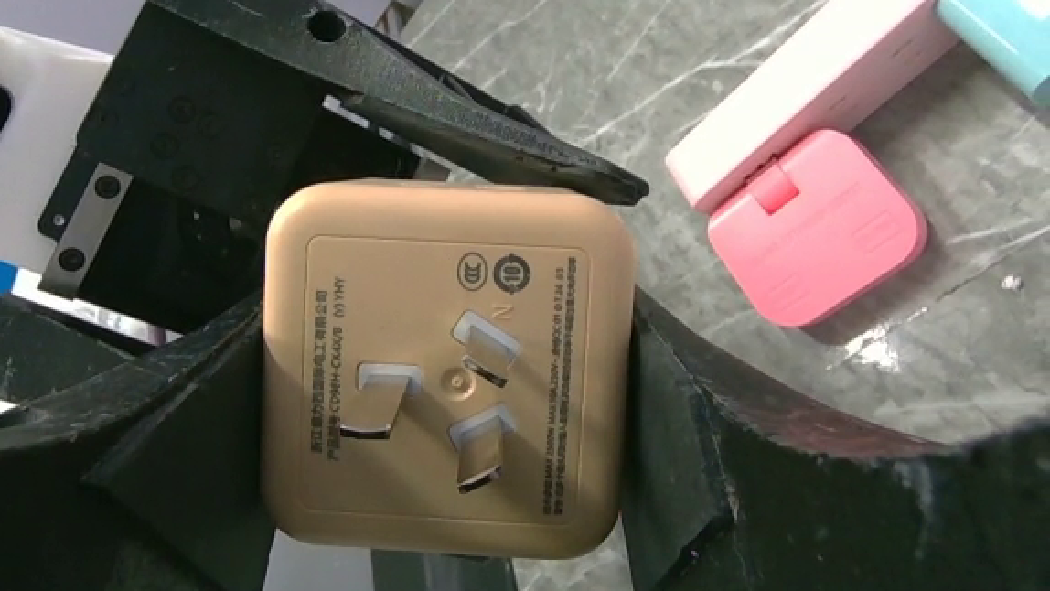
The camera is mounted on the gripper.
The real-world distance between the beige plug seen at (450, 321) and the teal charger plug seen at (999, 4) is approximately 0.213 m.
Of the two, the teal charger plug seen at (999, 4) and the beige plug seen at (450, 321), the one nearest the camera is the beige plug.
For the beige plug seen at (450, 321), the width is 0.053 m.
